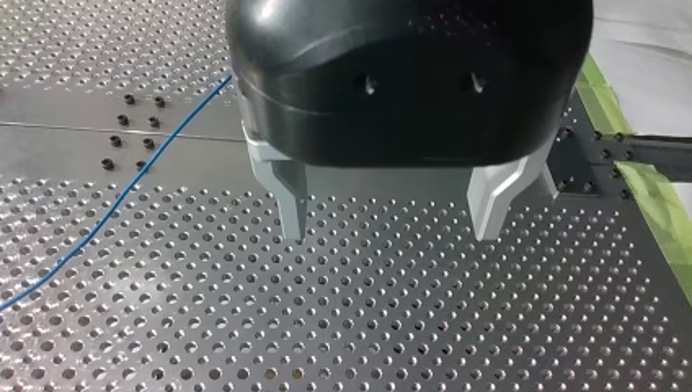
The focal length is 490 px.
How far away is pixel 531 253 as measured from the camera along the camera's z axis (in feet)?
1.565

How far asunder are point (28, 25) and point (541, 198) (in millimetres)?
602

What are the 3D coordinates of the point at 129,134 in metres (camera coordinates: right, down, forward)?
(-0.218, -0.076, 0.490)

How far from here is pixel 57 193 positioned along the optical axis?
0.437 m

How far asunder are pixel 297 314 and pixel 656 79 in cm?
61.5

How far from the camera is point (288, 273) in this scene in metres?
0.423

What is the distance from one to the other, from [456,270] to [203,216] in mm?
233

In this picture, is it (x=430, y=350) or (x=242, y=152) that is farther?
(x=242, y=152)

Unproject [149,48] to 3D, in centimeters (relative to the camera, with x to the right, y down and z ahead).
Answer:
(-23.2, -18.7, 57.0)

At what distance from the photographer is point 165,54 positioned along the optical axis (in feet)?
1.863

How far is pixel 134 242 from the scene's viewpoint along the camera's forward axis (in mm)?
419

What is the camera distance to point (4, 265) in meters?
0.390

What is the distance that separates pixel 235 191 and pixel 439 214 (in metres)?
0.198

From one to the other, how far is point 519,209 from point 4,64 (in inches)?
22.04

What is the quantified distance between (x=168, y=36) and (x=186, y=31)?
23 millimetres

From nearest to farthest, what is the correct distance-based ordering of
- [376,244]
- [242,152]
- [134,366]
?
1. [134,366]
2. [376,244]
3. [242,152]

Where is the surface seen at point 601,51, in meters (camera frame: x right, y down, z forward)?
(0.358, -0.229, 0.713)

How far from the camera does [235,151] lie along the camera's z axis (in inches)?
19.58

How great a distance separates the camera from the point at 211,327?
0.385 m

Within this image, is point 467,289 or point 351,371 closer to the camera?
point 351,371

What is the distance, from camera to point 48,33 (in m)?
0.562

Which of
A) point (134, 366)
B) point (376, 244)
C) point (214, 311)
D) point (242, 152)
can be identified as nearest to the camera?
point (134, 366)
